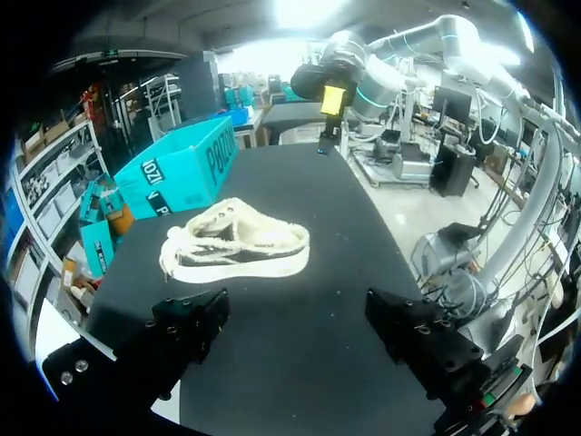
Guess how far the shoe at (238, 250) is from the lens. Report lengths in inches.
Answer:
roughly 9.0 inches
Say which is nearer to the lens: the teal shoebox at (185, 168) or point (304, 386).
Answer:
point (304, 386)
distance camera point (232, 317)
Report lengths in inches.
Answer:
roughly 9.6 inches
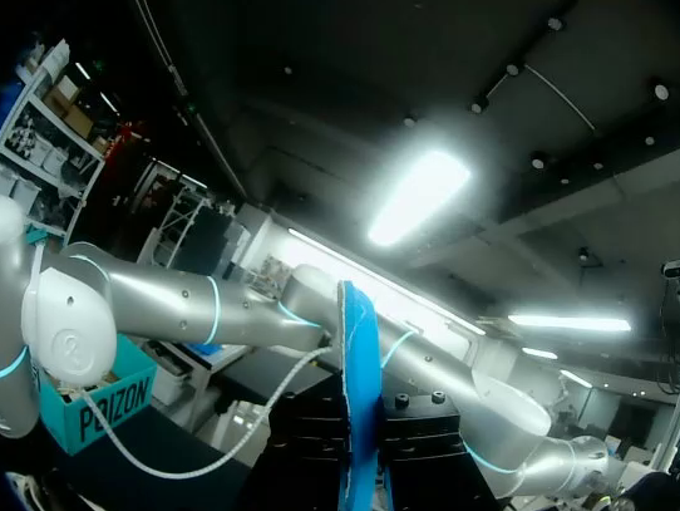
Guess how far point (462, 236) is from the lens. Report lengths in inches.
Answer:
roughly 137.4 inches
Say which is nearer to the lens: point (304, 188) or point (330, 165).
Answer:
point (330, 165)
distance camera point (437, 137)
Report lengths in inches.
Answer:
roughly 94.4 inches
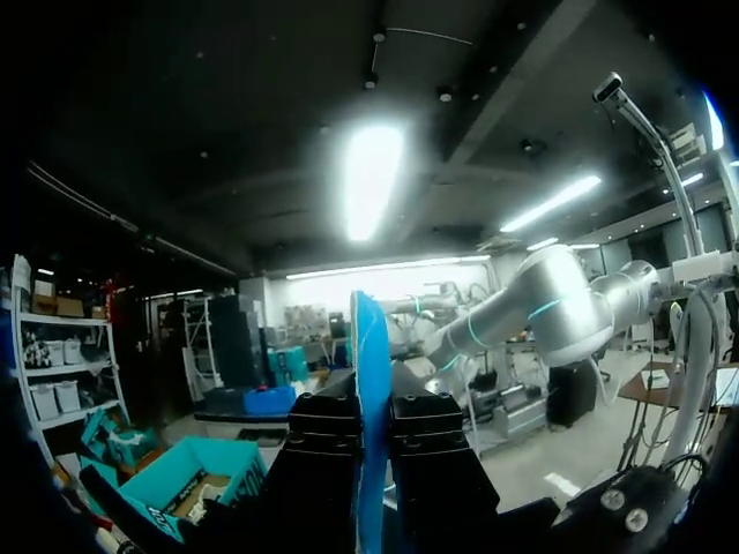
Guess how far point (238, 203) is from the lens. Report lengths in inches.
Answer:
roughly 132.4 inches
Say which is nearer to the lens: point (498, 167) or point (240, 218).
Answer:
point (498, 167)
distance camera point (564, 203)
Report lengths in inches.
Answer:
roughly 148.8 inches
